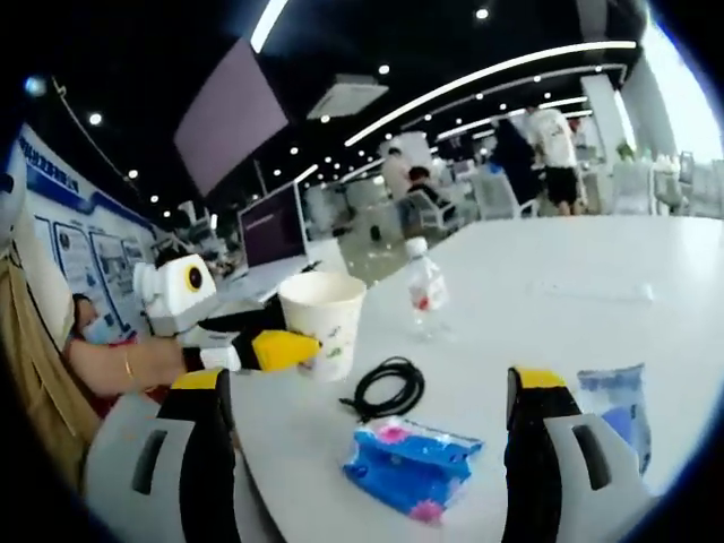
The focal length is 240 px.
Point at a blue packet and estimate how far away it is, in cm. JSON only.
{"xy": [411, 464], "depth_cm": 16.6}
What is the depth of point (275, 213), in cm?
71.0
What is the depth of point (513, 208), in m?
1.863
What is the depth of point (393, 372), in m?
0.344
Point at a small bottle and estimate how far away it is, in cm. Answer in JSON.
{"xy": [425, 282], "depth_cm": 36.6}
